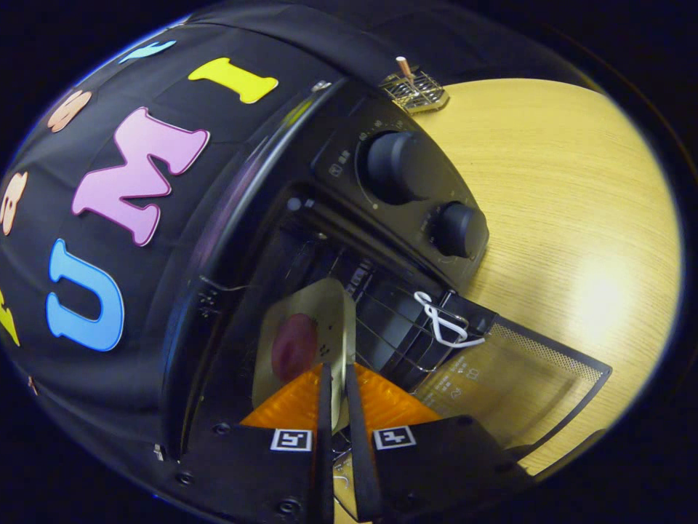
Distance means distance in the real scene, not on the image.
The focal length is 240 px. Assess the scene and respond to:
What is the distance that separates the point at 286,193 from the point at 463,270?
139 mm

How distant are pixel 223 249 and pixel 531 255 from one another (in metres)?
0.22

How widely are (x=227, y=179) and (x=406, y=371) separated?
646 mm

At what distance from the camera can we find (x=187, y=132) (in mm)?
453

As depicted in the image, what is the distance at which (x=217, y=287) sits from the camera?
0.08 m

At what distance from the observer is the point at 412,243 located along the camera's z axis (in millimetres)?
124

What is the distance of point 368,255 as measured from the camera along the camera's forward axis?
0.12 meters

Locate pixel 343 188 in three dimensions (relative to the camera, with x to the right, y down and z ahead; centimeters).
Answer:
(-0.2, -3.4, 9.4)

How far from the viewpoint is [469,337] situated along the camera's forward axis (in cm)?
14.8

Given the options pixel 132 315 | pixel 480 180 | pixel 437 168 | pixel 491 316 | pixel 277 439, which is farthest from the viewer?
pixel 132 315

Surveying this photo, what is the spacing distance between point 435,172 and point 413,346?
0.479 feet

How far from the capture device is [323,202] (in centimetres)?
9.4

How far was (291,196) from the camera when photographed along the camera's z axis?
0.09 m

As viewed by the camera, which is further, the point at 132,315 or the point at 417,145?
the point at 132,315

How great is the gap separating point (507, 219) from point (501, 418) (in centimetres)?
20.3

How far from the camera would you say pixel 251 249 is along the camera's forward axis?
8.3cm

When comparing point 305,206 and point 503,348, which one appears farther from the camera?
point 503,348

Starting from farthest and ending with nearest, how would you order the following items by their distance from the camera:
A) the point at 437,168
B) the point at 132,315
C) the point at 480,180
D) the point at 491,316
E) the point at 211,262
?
1. the point at 132,315
2. the point at 480,180
3. the point at 491,316
4. the point at 437,168
5. the point at 211,262

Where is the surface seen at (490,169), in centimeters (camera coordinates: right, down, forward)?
(16.6, -12.4, 22.2)

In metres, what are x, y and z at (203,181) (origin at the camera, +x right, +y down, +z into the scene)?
(-0.384, -0.253, 0.517)

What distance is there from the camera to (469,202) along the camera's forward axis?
144 mm

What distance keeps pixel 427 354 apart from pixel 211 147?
2.336 feet
